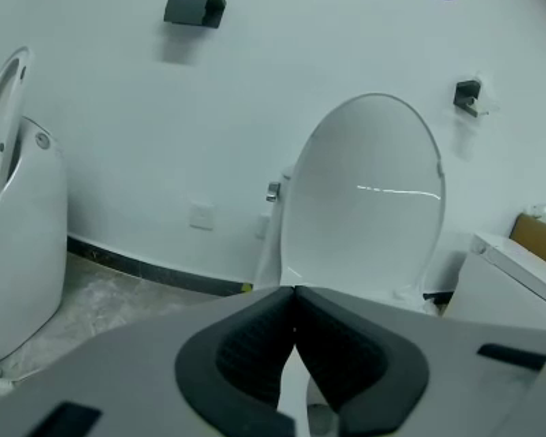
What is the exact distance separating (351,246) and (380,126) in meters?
0.27

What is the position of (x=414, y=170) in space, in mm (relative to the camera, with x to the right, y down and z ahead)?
(309, -99, 382)

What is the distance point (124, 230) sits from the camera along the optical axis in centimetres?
83.1

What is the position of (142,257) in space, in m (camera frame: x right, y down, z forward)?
(-0.585, 0.187, 0.874)

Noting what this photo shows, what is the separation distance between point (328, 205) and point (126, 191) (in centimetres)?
80.8

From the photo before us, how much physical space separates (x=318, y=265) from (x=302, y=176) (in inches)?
7.42

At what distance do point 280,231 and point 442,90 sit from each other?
92.0 cm

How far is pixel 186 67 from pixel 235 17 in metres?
0.26

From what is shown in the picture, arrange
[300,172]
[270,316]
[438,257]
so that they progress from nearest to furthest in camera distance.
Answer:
[270,316] → [300,172] → [438,257]

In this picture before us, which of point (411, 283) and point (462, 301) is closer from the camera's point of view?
point (411, 283)

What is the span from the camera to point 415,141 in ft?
1.22

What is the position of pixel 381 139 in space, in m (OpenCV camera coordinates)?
(0.227, -0.161, 0.375)

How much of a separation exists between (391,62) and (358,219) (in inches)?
26.44

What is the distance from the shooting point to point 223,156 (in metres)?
0.71

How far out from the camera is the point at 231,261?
0.86 metres

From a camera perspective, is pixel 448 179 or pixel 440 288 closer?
pixel 448 179

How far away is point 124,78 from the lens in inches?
23.87

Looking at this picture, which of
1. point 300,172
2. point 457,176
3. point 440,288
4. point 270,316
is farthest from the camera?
point 440,288

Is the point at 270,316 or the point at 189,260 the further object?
the point at 189,260

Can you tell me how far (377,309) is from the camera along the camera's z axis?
81 millimetres

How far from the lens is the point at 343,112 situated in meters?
0.37

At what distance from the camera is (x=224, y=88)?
2.046 feet

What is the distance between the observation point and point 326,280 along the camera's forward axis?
1.427ft
